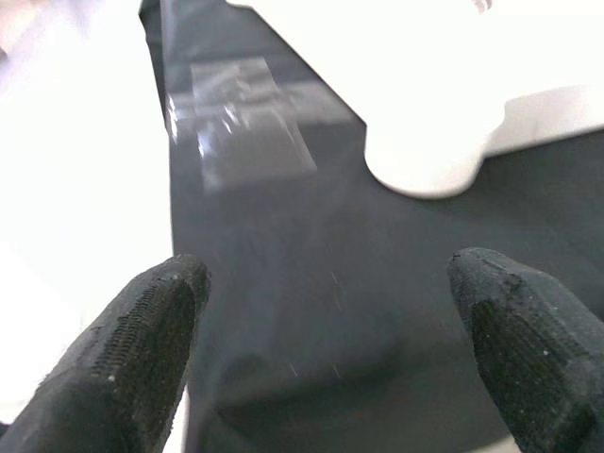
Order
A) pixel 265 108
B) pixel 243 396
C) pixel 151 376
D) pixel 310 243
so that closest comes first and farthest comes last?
1. pixel 151 376
2. pixel 243 396
3. pixel 310 243
4. pixel 265 108

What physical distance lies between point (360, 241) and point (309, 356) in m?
0.07

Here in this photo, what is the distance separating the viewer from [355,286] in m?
0.18

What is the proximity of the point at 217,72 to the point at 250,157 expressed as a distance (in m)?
0.12

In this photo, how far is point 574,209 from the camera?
215mm

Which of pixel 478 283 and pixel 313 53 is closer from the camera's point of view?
pixel 478 283

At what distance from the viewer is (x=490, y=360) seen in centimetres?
7.8

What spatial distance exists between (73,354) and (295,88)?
0.28 metres

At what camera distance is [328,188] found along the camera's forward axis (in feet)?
0.74

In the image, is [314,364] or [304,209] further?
[304,209]

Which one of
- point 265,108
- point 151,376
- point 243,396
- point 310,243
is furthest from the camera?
point 265,108

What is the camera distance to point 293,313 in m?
0.17

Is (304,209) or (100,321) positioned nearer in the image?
(100,321)

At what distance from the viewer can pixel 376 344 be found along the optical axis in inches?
6.46

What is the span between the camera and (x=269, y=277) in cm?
18.5

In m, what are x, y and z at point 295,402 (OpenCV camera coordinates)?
(-0.004, 0.072, 0.153)

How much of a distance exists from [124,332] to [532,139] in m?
0.26

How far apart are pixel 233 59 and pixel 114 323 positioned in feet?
1.02

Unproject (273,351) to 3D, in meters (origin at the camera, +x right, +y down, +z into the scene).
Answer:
(-0.014, 0.054, 0.161)

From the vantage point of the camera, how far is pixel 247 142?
0.843 ft

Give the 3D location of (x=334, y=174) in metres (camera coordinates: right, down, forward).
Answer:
(0.018, -0.031, 0.235)

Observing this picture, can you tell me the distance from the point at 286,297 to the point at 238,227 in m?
0.05

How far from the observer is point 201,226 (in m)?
0.21
